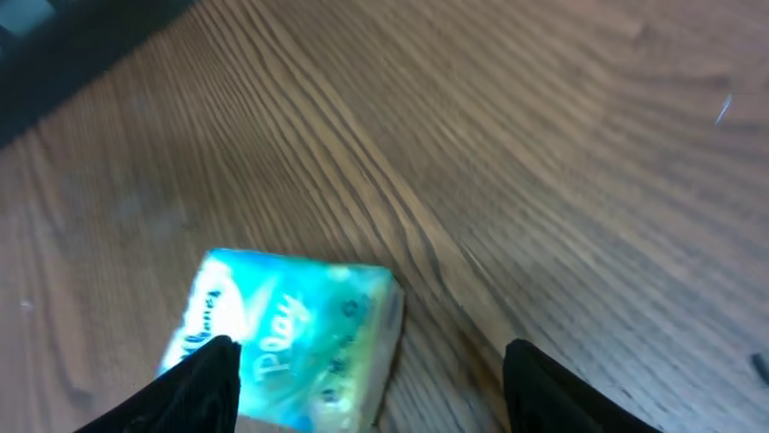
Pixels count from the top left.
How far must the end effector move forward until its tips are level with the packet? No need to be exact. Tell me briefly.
Roughly 23 millimeters ahead of the tips.
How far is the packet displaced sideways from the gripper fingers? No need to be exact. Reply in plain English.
29 millimeters to the left to line up with the packet.
